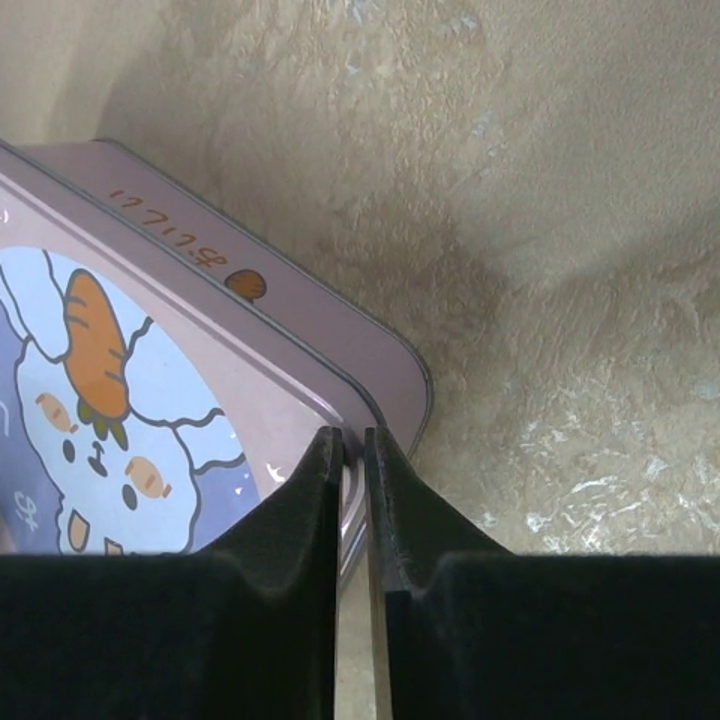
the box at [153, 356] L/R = Left
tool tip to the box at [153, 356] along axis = 32 mm
